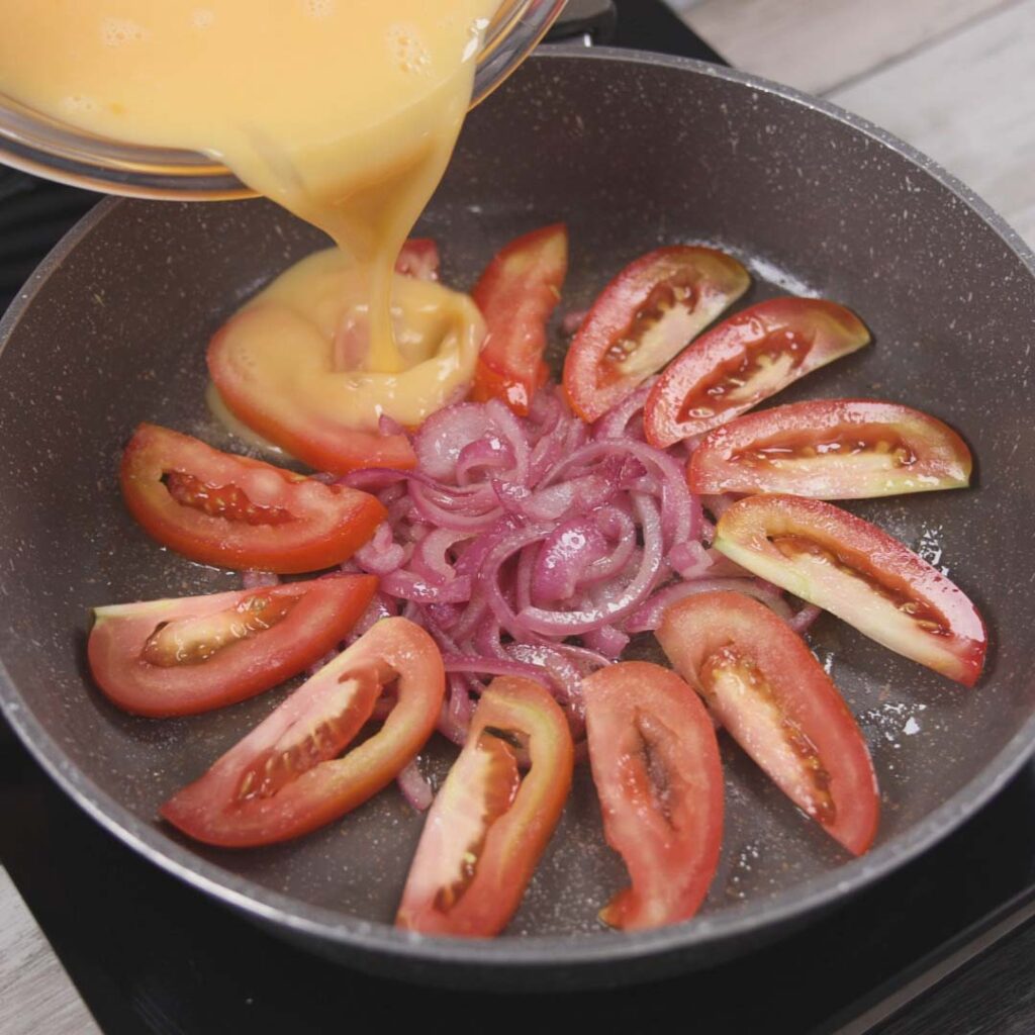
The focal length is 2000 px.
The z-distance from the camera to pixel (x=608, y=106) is 517 mm.
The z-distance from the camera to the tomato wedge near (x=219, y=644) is 443 mm.
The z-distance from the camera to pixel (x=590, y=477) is 473 mm.
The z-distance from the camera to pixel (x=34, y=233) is 513 mm.
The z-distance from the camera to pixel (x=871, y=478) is 471 mm.
